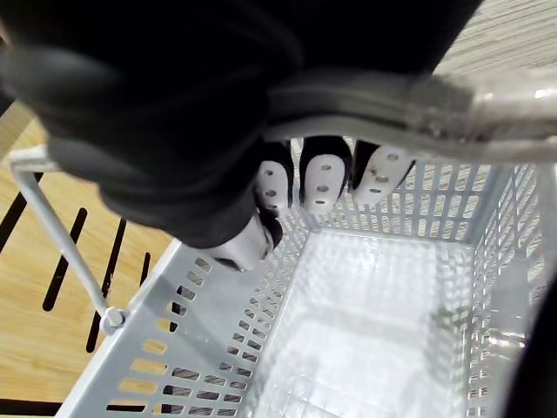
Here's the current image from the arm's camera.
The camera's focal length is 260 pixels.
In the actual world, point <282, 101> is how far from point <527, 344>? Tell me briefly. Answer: Approximately 20.9 centimeters.
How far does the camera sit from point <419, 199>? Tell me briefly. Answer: I'd estimate 27.9 centimeters.
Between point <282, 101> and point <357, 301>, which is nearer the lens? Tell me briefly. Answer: Point <282, 101> is closer.
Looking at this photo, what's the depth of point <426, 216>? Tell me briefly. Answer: It's roughly 29.5 centimeters from the lens.
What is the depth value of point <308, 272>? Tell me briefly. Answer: About 36.2 centimeters from the camera.
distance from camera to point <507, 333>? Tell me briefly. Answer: The camera is 16.8 centimeters from point <507, 333>.
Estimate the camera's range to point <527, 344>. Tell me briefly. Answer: Somewhere near 15.7 centimeters.
